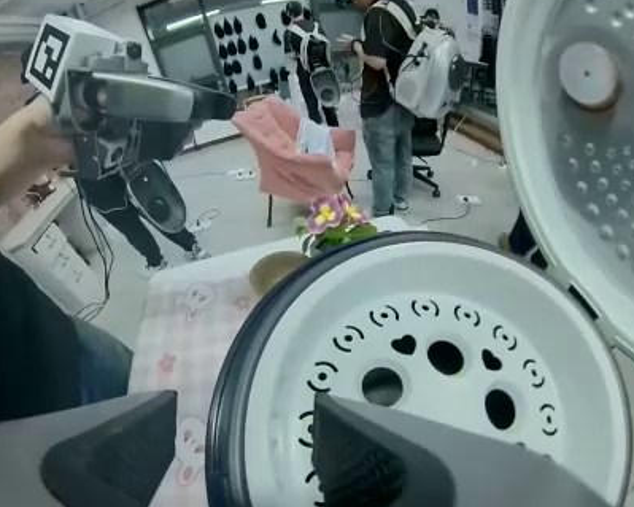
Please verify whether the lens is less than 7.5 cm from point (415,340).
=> nope
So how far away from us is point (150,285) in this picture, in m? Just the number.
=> 0.448
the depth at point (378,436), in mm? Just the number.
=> 69
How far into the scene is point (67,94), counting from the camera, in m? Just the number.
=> 0.114
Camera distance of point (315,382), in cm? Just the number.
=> 13.8
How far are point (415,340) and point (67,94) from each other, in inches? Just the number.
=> 13.3
